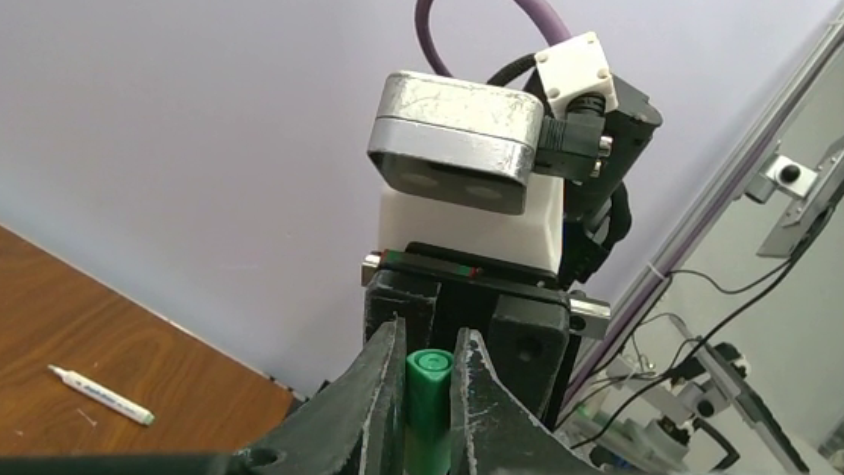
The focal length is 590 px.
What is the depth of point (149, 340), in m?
0.72
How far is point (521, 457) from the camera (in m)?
0.08
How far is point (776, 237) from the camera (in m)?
0.79
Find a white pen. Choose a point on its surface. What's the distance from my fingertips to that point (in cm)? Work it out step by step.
Where the fingertips would meet: at (430, 339), depth ≈ 14.8 cm
White pen: at (78, 381), depth ≈ 59.0 cm
Forward = object depth − fingertip depth = 59.0 − 14.8 = 44.2 cm
Right of the fingertips ≈ -38.0 cm
Down from the fingertips ≈ 11.7 cm
Total distance = √(forward² + right² + down²) = √(44.2² + (-38.0)² + 11.7²) = 59.5 cm
